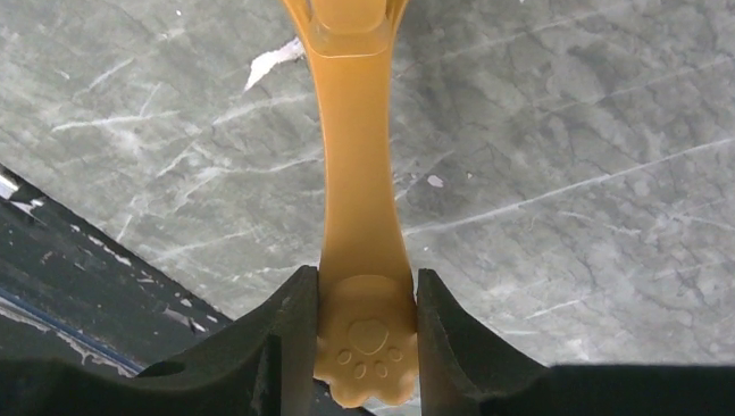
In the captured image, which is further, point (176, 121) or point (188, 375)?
point (176, 121)

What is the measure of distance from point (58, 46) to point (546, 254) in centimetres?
23.1

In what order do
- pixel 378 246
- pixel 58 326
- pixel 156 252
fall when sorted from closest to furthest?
pixel 378 246 → pixel 156 252 → pixel 58 326

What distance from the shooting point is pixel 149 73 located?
194 millimetres

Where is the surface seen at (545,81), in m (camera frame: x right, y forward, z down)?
(0.073, 0.198, -0.051)

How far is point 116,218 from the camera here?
23.1cm

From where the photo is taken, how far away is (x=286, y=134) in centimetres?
20.9

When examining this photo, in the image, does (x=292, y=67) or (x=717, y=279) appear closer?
(x=292, y=67)

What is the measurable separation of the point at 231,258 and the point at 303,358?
0.136 metres

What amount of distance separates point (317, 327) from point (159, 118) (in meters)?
0.118

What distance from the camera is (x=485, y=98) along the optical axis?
20.1 cm

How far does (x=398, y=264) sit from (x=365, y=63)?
0.056m

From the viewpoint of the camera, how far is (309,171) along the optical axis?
0.718 feet

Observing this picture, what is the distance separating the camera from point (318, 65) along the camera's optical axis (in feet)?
0.396

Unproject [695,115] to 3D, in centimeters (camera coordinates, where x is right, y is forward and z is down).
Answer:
(14.2, 20.7, -4.0)

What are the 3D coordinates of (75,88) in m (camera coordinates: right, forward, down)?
(-0.114, 0.197, -0.047)

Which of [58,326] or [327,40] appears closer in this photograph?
[327,40]

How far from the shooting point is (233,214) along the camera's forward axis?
230mm

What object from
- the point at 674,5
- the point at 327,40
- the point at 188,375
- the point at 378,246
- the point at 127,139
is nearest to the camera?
the point at 188,375

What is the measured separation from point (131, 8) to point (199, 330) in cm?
16.5

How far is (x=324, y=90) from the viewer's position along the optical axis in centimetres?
12.3

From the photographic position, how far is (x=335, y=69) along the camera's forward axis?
12.1 centimetres

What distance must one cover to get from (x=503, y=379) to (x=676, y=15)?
0.594 feet
